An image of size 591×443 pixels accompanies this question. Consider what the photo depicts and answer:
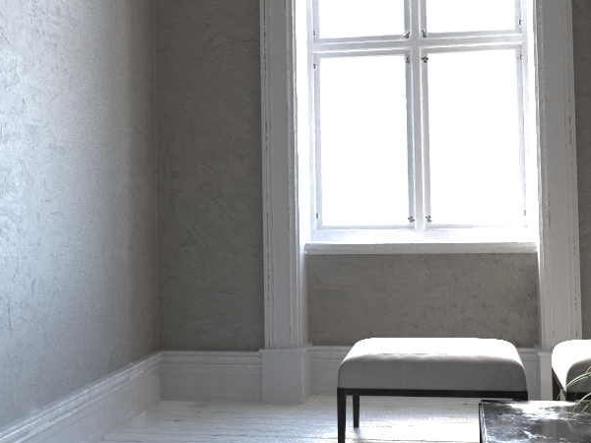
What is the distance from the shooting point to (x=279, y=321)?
5.07 metres

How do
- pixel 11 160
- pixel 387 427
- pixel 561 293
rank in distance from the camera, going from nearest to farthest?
pixel 11 160, pixel 387 427, pixel 561 293

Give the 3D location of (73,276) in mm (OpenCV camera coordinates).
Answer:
(-1035, 252, 4110)

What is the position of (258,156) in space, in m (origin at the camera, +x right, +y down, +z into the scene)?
(-0.22, -0.38, 5.10)

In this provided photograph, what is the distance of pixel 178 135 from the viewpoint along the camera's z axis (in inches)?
204

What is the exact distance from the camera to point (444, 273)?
513cm

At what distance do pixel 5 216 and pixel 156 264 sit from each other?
1.78 meters

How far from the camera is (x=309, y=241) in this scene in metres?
5.40

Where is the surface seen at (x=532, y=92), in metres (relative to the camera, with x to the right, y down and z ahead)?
(1.36, -0.74, 4.94)

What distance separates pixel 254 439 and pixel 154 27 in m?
2.48

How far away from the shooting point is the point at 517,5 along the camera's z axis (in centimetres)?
519

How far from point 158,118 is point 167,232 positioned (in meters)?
0.69

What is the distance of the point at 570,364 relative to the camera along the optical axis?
377 centimetres

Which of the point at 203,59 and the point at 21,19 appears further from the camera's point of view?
the point at 203,59

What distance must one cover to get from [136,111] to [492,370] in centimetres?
242

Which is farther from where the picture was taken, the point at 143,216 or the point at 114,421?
the point at 143,216

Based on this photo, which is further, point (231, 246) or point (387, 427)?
point (231, 246)

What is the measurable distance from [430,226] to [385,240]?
0.95 ft

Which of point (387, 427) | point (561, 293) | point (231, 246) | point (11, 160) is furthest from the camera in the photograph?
point (231, 246)

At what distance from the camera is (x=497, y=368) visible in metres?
3.81

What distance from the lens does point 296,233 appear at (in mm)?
5066

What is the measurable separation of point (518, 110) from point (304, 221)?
4.76ft

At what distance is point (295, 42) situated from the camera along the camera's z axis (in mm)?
5041
